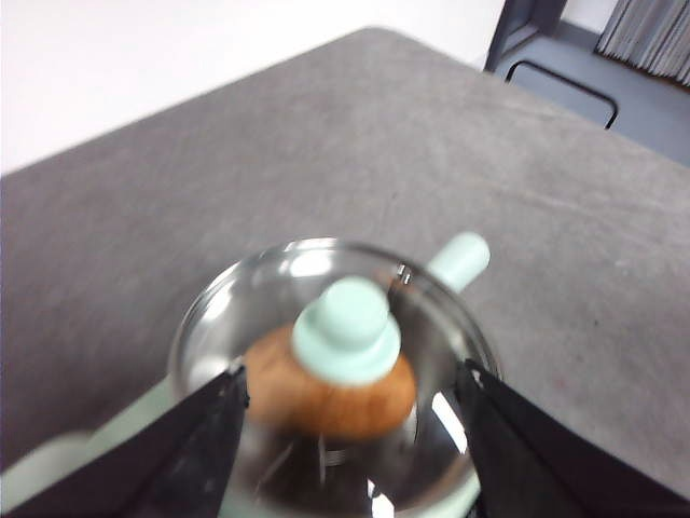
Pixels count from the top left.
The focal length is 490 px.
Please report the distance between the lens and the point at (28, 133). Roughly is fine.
Somewhere near 48 cm.

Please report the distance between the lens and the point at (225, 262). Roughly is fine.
Somewhere near 45 cm.

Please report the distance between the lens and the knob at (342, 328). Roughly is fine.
Somewhere near 21 cm.

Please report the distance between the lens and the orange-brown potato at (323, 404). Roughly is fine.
Somewhere near 23 cm.

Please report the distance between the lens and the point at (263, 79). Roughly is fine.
Somewhere near 67 cm.

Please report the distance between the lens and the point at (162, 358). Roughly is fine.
Somewhere near 38 cm.

